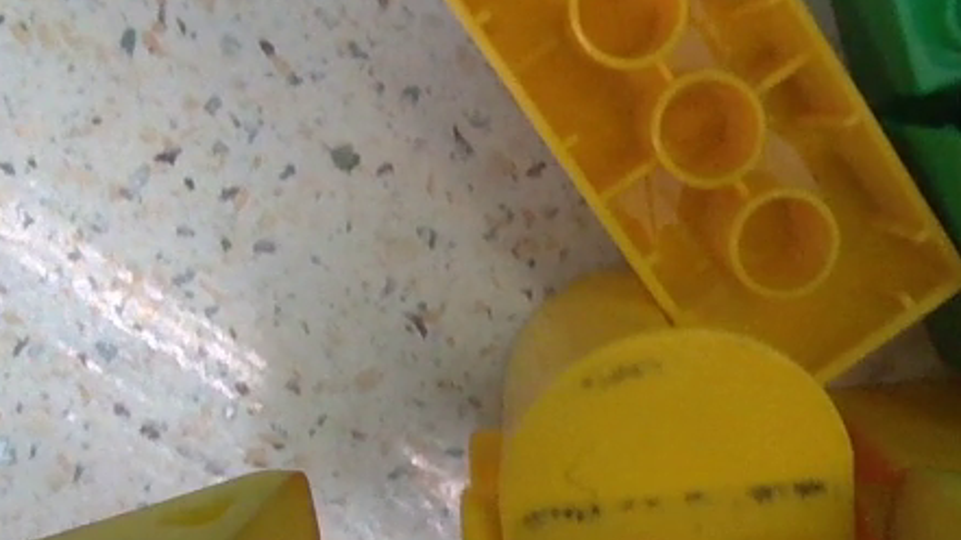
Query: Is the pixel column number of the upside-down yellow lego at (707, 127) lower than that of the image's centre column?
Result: No.
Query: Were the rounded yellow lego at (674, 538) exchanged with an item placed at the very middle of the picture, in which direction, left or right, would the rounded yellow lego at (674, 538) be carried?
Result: Left.
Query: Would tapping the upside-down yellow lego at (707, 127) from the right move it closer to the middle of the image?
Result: Yes.
